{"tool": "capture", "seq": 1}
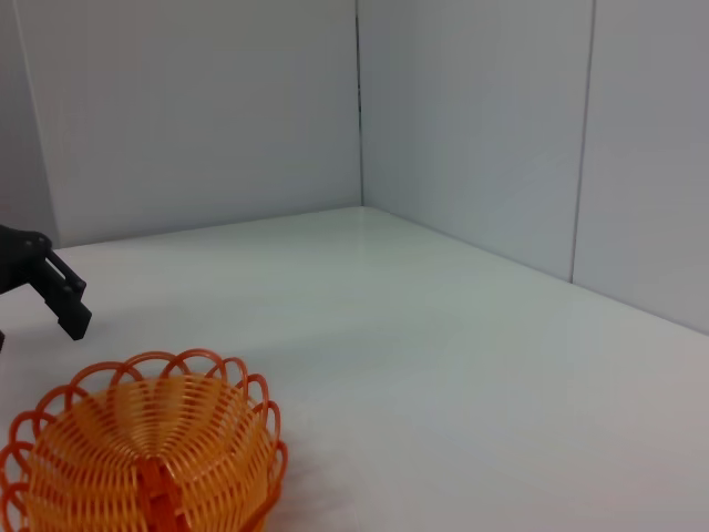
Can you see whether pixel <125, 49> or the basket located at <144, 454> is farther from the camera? pixel <125, 49>
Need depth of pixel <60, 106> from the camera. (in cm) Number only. 73.8
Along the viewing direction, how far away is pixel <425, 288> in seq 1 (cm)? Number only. 61.3
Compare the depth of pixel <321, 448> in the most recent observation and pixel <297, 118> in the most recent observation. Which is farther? pixel <297, 118> in the most recent observation
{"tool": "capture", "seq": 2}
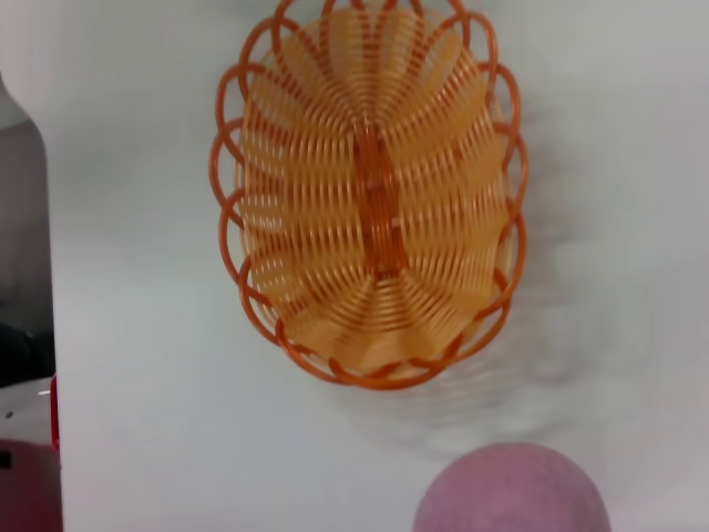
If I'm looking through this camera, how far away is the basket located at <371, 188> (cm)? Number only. 29.5
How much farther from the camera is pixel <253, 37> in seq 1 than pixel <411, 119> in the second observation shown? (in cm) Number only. 50.4
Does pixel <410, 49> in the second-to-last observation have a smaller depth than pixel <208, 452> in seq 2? No.
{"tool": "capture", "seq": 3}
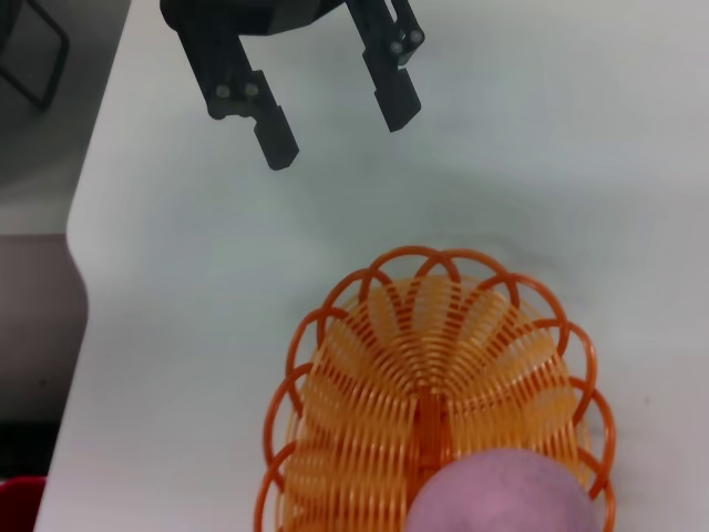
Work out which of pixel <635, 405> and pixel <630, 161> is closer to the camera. pixel <635, 405>
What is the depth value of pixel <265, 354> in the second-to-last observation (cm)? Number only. 28.8
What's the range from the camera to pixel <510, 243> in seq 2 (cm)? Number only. 25.1
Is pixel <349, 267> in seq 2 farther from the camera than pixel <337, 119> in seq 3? No.
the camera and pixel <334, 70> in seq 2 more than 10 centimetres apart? Yes.
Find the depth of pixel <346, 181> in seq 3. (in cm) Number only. 36.0
